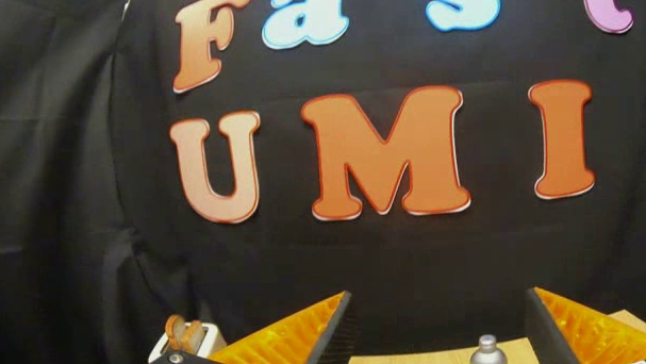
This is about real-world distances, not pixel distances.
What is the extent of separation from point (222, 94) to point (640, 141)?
1.071 metres

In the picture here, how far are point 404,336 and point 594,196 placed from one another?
62.2 cm

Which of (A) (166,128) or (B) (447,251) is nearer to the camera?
(B) (447,251)

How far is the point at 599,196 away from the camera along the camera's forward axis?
2.060 ft

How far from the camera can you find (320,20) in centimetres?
77.2

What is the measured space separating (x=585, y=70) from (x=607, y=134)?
19.2 centimetres

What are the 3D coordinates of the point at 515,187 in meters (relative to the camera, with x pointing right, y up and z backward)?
(0.419, -0.018, -0.683)

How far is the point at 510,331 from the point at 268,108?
87.3 cm

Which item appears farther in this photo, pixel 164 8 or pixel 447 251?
pixel 164 8

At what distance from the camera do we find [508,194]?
690 millimetres

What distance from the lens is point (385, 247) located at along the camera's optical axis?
2.577 ft

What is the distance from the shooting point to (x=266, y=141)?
2.732 ft

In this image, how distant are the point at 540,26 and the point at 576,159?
38.4 cm

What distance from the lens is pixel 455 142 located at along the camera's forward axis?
27.85 inches

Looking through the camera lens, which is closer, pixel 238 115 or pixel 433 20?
pixel 433 20

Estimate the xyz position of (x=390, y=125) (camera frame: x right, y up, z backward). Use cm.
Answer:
(14.4, 14.2, -74.2)

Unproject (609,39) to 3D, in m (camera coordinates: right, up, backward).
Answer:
(0.679, 0.408, -0.574)

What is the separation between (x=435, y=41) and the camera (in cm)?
69.8

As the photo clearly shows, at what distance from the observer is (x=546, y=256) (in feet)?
2.236

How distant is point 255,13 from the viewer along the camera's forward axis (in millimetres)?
823

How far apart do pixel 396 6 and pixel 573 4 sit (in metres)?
0.463
